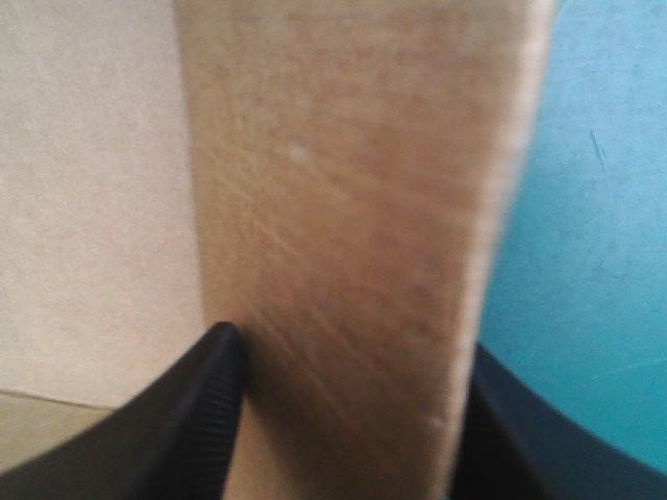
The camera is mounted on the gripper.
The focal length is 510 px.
Prompt: What distance is there between the spot at 128,470 and the spot at 587,414 (centimeters)?
Response: They're about 15.8 cm apart.

Prompt: how far is it the spot at 527,208 to the spot at 575,448
[centimeters]
Response: Best guess: 9.5 cm.

Prompt: Give me the range from the camera to the spot at 527,208. [centimeters]
Response: It's 15.6 cm away.

